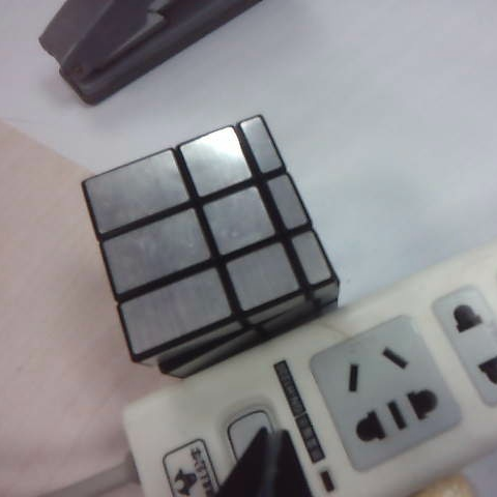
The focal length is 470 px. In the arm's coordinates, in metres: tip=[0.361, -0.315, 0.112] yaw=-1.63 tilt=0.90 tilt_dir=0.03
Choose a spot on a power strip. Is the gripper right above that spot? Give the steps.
Power strip: at (425, 375)
Going straight down, the gripper lands at: (299, 439)
Offset right in the picture ≈ 0.035 m
Offset up in the picture ≈ 0.018 m
Picture right, in the arm's axes = (cos(yaw), sin(yaw)) = (cos(-1.63), sin(-1.63)) = (-0.059, -0.998)
Picture up, in the arm's axes = (-sin(yaw), cos(yaw)) = (0.998, -0.059)
Move = offset right × picture right + offset up × picture up = 0.035 × (-0.059, -0.998) + 0.018 × (0.998, -0.059) = (0.016, -0.036) m
Goal = tip + move = (0.361, -0.315) + (0.016, -0.036) = (0.377, -0.351) m
Distance to move = √(0.016² + (-0.036)²) = 0.039 m
Lined up (within 0.02 m)? 0.039 ≥ 0.02, so no
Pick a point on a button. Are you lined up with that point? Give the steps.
Button: at (244, 429)
Going straight down, the gripper lands at: (299, 439)
Offset right in the picture ≈ -0.016 m
Offset up in the picture ≈ 0.002 m
Picture right, in the arm's axes = (cos(yaw), sin(yaw)) = (cos(-1.63), sin(-1.63)) = (-0.059, -0.998)
Picture up, in the arm's axes = (-sin(yaw), cos(yaw)) = (0.998, -0.059)
Move = offset right × picture right + offset up × picture up = -0.016 × (-0.059, -0.998) + 0.002 × (0.998, -0.059) = (0.003, 0.016) m
Goal = tip + move = (0.361, -0.315) + (0.003, 0.016) = (0.364, -0.299) m
Distance to move = √(0.003² + 0.016²) = 0.016 m
Lined up (within 0.02 m)? 0.016 < 0.02, so yes
